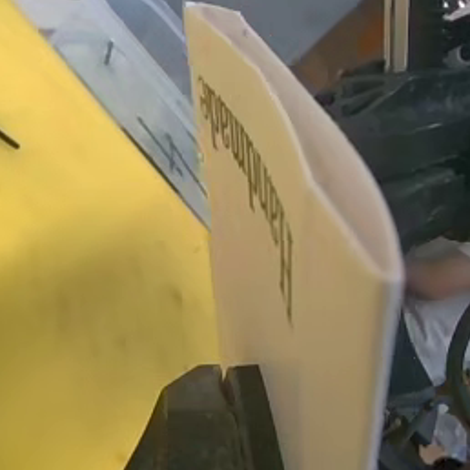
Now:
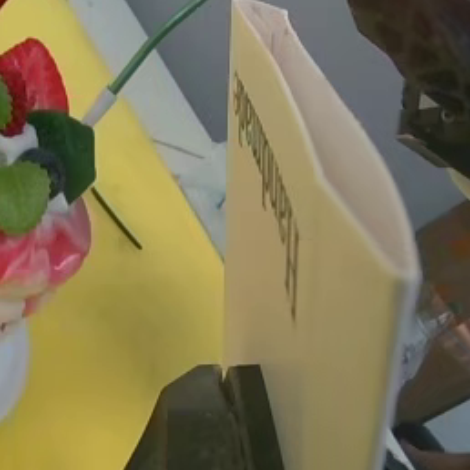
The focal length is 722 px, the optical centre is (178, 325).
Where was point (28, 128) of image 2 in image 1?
out of view
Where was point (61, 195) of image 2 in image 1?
out of view
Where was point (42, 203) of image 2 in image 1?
out of view
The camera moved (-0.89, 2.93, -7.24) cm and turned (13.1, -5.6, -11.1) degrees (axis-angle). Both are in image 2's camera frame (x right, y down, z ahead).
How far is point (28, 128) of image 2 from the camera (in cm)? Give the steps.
In image 1: out of view, so can't triangulate
Depth by eye ~ 19.7 cm
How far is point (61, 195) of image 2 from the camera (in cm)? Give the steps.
In image 1: out of view, so can't triangulate
Depth by eye ~ 20.4 cm
